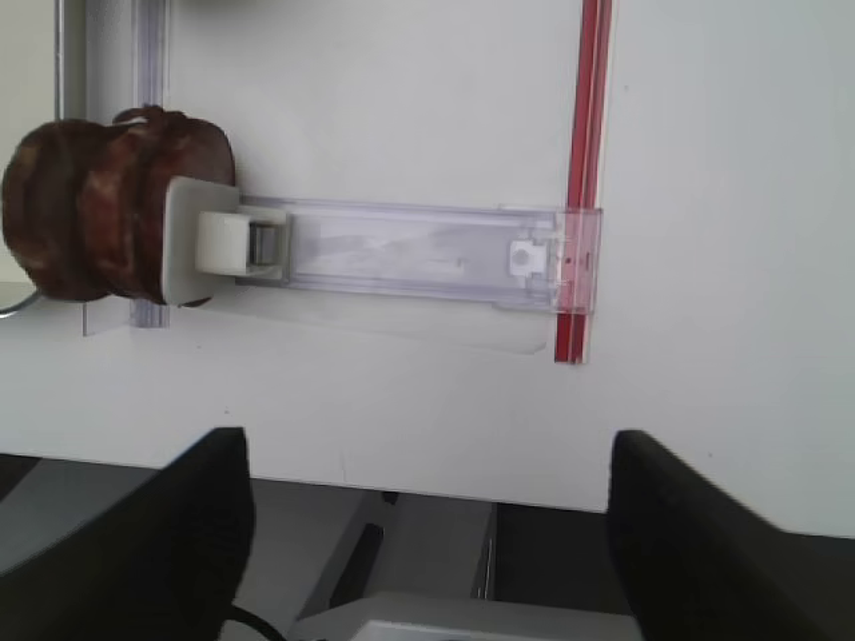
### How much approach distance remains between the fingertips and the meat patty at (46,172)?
3.7 inches

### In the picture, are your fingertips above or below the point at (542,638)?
above

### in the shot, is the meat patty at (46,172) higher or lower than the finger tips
higher

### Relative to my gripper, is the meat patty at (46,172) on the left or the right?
left

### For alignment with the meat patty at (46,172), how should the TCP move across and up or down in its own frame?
left: 4.4 inches, up: 1.5 inches

